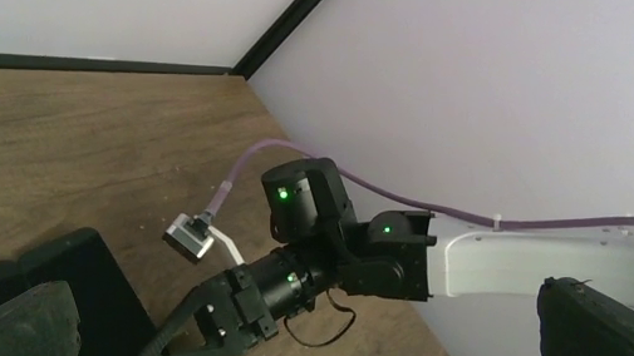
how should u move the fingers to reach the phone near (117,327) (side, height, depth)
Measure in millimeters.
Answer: left by 162, down by 263 and forward by 242
